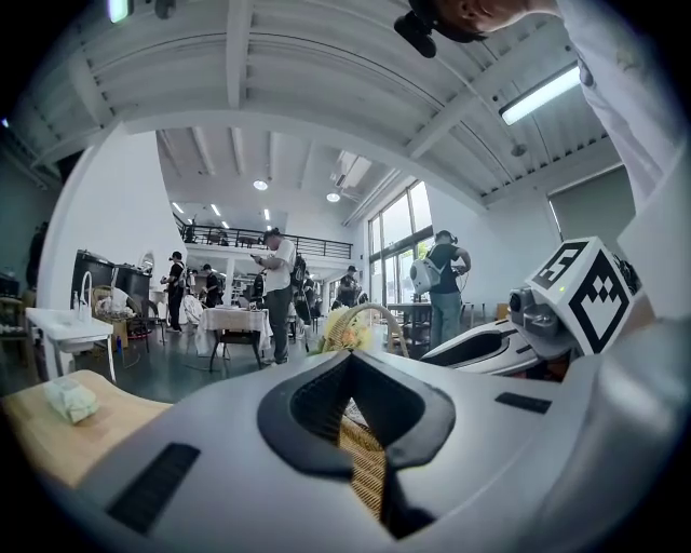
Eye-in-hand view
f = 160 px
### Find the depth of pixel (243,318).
1.40 m

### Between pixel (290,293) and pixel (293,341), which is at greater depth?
pixel (293,341)

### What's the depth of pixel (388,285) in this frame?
5.44 m

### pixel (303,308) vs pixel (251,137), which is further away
pixel (251,137)

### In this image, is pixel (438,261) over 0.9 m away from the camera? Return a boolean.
true

